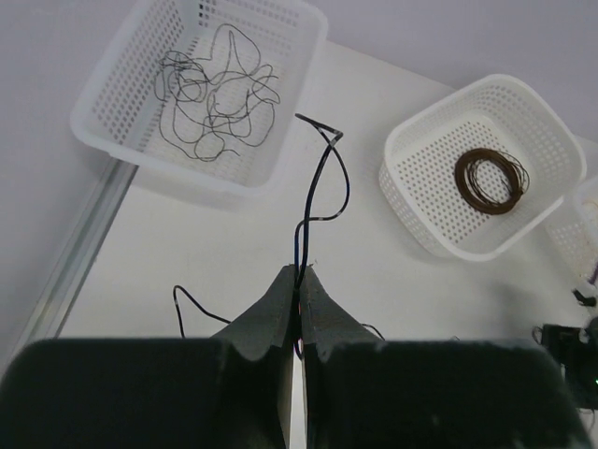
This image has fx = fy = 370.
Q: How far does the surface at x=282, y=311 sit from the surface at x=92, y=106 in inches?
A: 18.9 inches.
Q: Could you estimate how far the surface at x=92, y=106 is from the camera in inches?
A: 18.0 inches.
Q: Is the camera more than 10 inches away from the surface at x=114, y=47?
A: Yes.
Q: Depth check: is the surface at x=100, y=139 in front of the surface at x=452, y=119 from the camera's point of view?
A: Yes.
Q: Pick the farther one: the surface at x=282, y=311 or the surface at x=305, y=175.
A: The surface at x=305, y=175.
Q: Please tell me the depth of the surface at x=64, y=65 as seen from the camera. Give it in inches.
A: 16.2 inches.
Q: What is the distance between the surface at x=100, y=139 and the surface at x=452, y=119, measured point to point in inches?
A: 23.0 inches.
